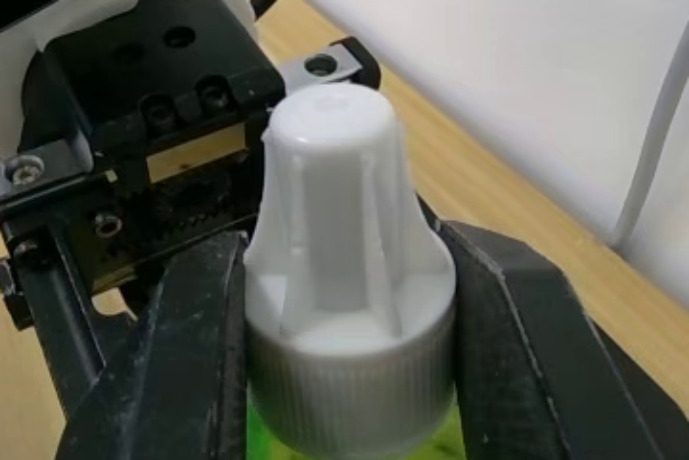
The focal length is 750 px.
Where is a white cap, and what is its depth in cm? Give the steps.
Pixel: (349, 273)
Edge pixels: (247, 275), (454, 275)
Size in pixels = 454 - 247 = 207 px
Physical size ≈ 2.4 cm
Distance from the camera = focal length × physical size / size in pixels = 750 × 2.4 / 207 = 8.7 cm
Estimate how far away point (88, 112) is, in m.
0.12
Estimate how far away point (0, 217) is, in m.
0.12
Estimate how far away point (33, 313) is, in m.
0.12
